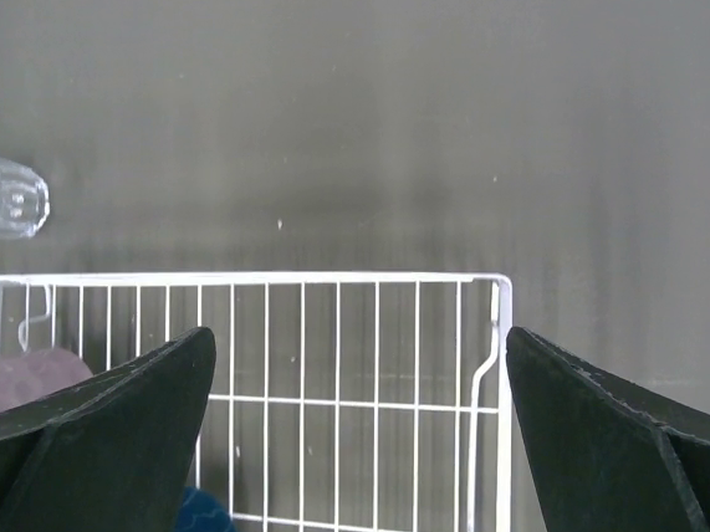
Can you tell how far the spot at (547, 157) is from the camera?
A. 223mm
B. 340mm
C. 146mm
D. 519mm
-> B
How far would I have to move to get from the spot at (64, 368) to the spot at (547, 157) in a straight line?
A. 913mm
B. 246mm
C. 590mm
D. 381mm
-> D
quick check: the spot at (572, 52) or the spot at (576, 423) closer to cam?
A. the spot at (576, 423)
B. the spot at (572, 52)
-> A
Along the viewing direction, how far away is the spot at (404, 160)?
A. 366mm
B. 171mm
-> A
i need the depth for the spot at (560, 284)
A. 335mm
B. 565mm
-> A
